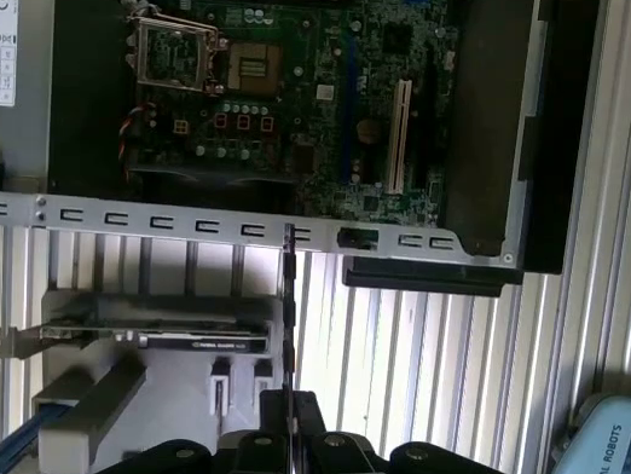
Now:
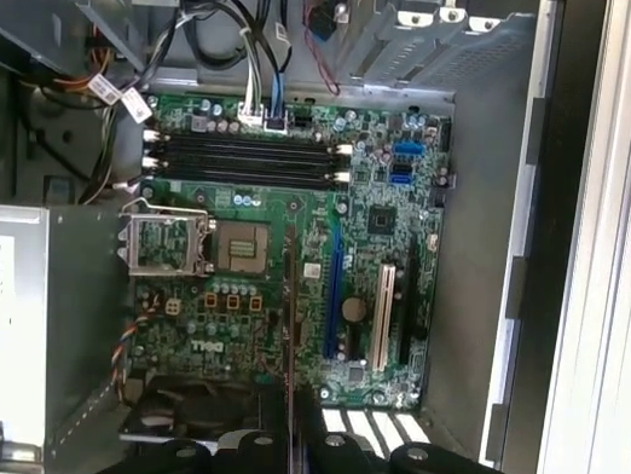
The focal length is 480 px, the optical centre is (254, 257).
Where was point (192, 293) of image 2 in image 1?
[201, 117]
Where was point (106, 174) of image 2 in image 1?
out of view
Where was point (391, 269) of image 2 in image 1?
[407, 82]
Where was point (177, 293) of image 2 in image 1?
[185, 116]
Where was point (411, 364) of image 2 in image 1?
[428, 193]
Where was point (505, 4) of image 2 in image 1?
out of view
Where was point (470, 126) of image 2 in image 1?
out of view
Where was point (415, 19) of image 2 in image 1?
out of view
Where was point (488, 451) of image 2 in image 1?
[521, 170]
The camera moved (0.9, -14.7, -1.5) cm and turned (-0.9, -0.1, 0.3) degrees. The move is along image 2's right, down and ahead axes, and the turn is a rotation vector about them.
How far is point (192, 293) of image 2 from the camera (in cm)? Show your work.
Match in image 1: (201, 117)
Lens distortion: small
Without the rotation = (201, 117) rotated by (0.9, 0.1, -0.3) degrees = (201, 109)
Parallax in y = 109 - 293 = -184 px
Pixels from centre = 109 - 257 = -148 px
Depth = (focal length * move down - pixels from centre * move ahead) / parallax = (480 * (-14.7) - (-148) * (-1.5)) / (-184) = (-7056 - 222) / (-184) = -7278 / (-184) = 39.6 cm
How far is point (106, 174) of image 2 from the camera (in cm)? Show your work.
Match in image 1: out of view, so can't triangulate
Depth ~ 37.9 cm
